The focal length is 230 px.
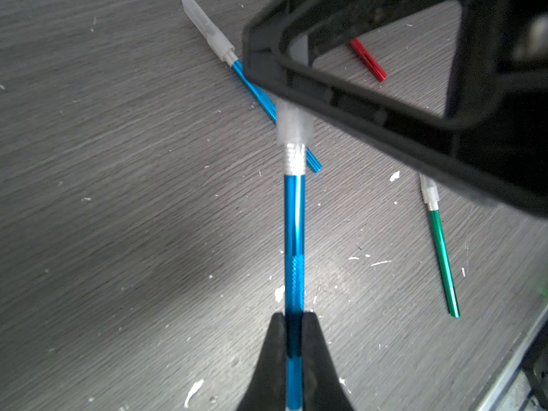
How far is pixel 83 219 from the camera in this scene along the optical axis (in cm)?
13.9

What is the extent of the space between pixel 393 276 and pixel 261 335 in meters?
0.117

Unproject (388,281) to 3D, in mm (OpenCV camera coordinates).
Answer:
(97, 60, 189)

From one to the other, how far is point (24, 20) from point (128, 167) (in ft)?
0.305

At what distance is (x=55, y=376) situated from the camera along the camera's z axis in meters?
0.133

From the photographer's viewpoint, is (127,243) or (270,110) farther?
(270,110)

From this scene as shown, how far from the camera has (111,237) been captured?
0.466 feet

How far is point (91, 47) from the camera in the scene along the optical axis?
0.474 ft

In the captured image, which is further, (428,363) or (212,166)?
(428,363)

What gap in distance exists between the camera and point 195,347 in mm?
150

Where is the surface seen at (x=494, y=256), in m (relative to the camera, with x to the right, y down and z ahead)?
(0.229, 0.050, 0.225)

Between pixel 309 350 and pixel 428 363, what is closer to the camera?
pixel 309 350

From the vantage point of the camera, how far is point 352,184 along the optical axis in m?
0.186

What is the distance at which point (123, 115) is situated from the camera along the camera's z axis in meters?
0.147

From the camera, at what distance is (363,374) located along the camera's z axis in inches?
7.04

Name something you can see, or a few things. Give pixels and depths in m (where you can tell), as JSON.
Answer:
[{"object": "blue carving knife", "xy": [293, 231], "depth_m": 0.075}, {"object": "translucent protective cap", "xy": [293, 122]}]

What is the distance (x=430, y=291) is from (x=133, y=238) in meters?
0.238

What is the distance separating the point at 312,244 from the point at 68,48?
191 mm
